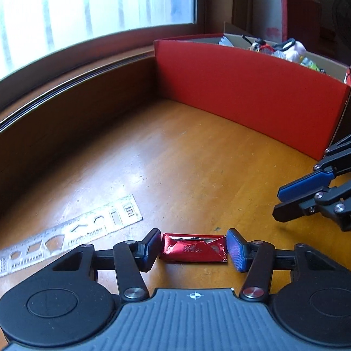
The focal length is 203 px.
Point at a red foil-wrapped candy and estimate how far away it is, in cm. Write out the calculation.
Pixel: (191, 251)
Edge pixels: (193, 263), (194, 234)
Size in the image = √((194 - 193)² + (263 - 234)²) = 29 px
True size ≈ 2.2 cm
Depth = focal length · true size / size in the image = 203 · 2.2 / 29 = 15.4 cm
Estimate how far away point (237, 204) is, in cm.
19.6
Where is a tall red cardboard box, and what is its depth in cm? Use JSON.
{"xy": [244, 95], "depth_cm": 26.5}
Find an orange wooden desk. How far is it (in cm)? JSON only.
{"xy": [191, 167], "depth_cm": 23.2}
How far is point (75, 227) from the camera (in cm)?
17.3
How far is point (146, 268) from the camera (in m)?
0.102
